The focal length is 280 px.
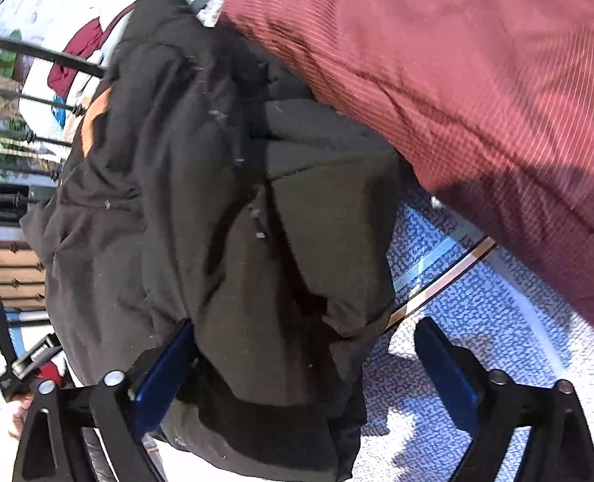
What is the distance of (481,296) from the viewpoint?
0.385 ft

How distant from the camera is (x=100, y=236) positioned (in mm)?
138

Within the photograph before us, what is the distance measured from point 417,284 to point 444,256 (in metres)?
0.021

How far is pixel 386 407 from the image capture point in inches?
5.48

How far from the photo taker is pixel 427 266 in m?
0.134

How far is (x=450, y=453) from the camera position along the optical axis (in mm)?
115

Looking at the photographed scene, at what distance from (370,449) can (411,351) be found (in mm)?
82

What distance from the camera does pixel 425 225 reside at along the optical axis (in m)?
0.135

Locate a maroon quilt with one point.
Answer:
[509, 86]

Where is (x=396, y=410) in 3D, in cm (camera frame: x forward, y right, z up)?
(13.6, 6.0, -10.4)

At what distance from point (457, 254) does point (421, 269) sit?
21 millimetres

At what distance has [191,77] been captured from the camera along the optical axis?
0.102 m

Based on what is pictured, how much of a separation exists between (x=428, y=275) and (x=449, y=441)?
0.363 feet

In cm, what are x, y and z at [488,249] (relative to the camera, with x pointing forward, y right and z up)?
(11.7, 9.9, -0.4)

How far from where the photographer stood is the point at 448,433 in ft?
0.387
